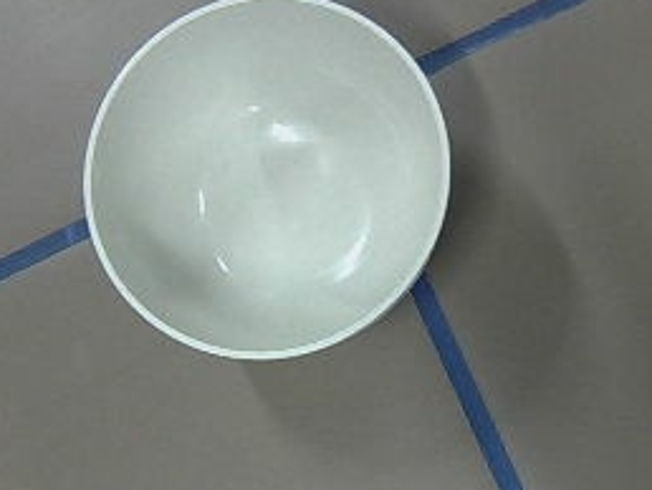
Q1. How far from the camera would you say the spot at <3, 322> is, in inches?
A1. 22.5 inches

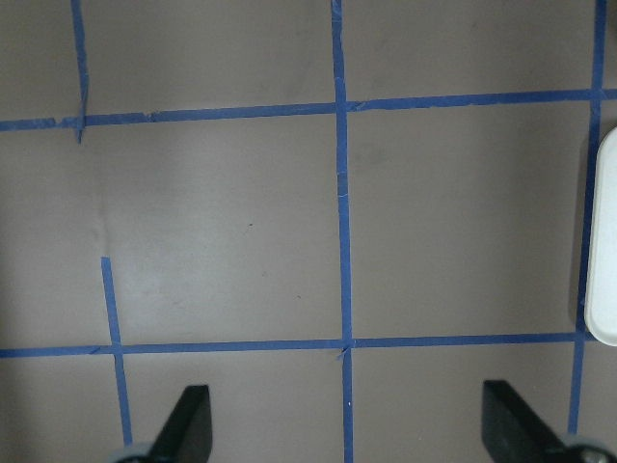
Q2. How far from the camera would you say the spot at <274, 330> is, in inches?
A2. 18.5 inches

